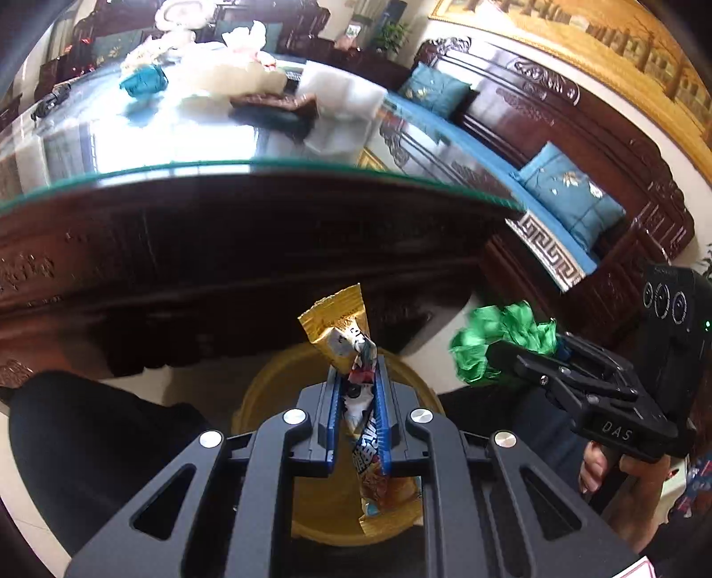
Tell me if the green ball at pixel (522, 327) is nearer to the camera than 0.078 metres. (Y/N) N
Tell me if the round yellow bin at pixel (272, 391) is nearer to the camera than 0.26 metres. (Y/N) N
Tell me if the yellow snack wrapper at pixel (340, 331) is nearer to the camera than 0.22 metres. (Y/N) Y
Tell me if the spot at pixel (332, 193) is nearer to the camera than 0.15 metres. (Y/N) N
